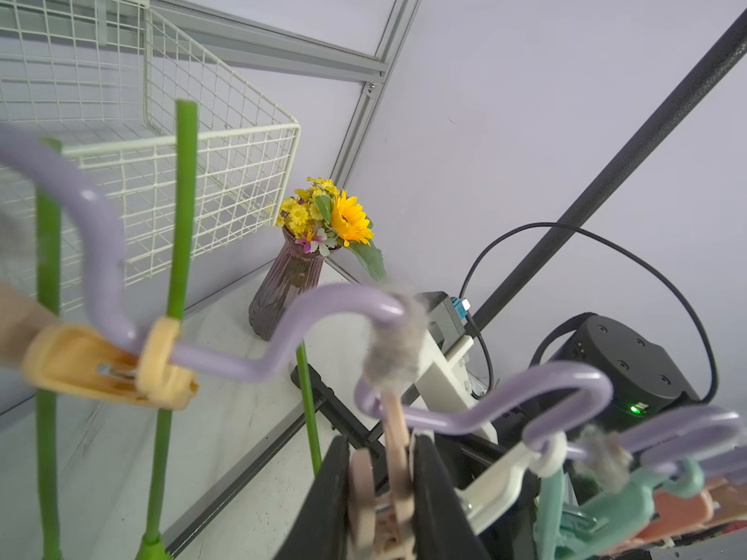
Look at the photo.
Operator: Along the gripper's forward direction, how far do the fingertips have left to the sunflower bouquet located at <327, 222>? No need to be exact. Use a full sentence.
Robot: Ignoring sideways offset, the sunflower bouquet located at <327, 222> is ahead of the fingertips along the approach axis by 31 cm.
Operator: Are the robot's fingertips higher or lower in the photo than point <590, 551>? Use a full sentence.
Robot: In the photo, the robot's fingertips appear higher than point <590, 551>.
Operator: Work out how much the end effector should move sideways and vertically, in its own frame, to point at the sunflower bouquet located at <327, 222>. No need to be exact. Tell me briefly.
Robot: You'd move 7 cm to the left and 3 cm down.
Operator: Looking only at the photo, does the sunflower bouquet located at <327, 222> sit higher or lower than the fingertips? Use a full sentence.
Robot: The sunflower bouquet located at <327, 222> is higher in the photo.
